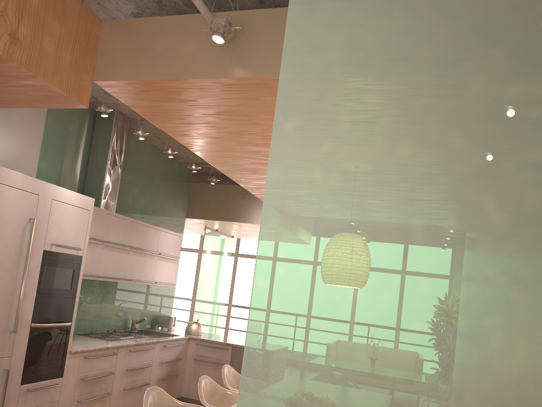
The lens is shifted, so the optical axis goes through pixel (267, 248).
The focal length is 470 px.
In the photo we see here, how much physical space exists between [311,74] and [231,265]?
1060 cm

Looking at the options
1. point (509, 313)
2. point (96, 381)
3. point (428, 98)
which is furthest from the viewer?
point (96, 381)

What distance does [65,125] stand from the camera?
15.8 feet

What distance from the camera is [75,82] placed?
2.77 m

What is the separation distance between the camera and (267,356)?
1.27 meters

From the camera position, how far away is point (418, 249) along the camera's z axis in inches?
46.7

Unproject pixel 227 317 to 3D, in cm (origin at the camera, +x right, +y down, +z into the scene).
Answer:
(-101, 170, 1169)

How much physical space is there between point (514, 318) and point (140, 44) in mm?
2602

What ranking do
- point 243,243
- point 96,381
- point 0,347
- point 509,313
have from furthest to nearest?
point 243,243, point 96,381, point 0,347, point 509,313

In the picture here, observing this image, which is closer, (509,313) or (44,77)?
(509,313)

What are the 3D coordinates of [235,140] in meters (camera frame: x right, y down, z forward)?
(-0.26, -0.86, 3.72)

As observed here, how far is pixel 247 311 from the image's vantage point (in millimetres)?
11551

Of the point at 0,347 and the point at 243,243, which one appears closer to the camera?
the point at 0,347

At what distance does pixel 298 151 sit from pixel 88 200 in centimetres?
336

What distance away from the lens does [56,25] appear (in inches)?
102

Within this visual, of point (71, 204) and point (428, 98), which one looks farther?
point (71, 204)

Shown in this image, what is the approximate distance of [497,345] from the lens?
111 cm

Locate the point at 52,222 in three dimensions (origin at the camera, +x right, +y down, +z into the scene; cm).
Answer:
(-176, -22, 383)

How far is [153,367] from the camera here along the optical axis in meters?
5.54

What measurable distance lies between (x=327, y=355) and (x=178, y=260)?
548 centimetres

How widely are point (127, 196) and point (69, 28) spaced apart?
3.35m

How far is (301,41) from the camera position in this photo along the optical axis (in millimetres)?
1356

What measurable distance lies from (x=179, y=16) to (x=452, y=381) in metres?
2.55
